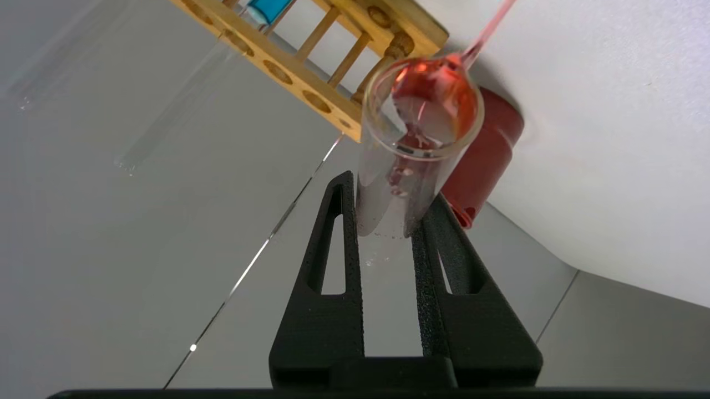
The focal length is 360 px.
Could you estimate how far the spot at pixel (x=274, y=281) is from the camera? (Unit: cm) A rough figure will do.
45 cm
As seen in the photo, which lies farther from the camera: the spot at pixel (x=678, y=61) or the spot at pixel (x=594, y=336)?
The spot at pixel (x=594, y=336)
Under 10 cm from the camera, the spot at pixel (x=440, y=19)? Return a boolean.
False
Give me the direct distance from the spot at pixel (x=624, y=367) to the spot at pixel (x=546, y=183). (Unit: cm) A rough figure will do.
45 cm
